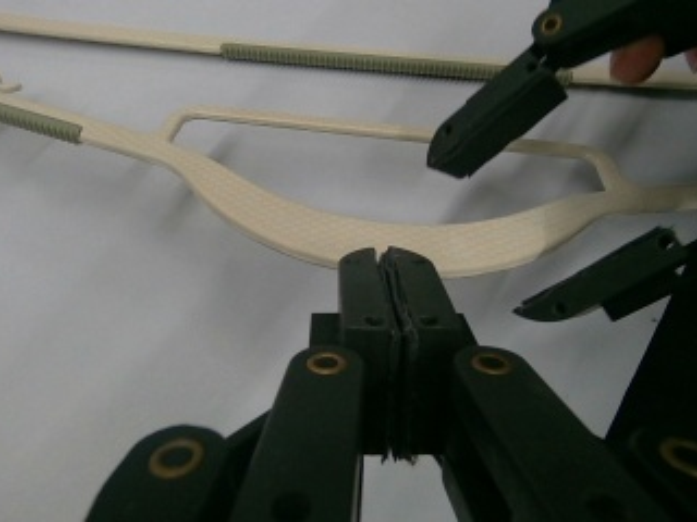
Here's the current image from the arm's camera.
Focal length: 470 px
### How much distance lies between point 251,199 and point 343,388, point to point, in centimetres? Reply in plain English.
Just about 7.3 centimeters.

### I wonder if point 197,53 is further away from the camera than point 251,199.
yes

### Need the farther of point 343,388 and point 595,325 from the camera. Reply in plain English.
Point 595,325, by depth.

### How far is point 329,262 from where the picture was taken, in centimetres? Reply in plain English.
10.7 centimeters, roughly.

